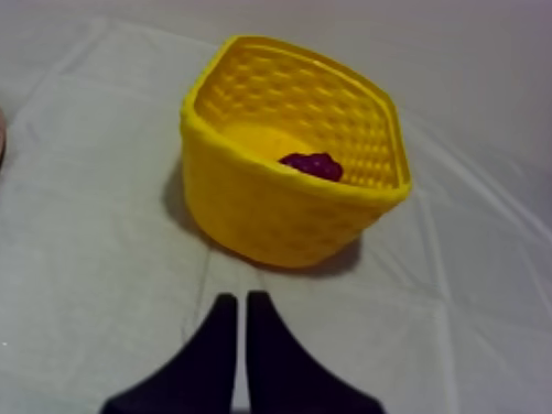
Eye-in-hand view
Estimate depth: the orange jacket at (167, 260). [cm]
not in this picture
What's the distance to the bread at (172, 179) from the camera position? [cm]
bread not found
